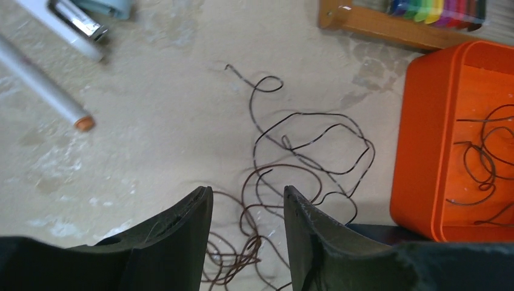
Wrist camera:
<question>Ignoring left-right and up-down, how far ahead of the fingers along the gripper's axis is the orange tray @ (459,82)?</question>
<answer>Still 10.6 cm.</answer>
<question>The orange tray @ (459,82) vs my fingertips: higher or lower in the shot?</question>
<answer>The orange tray @ (459,82) is higher in the shot.</answer>
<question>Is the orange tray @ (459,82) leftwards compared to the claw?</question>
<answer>no</answer>
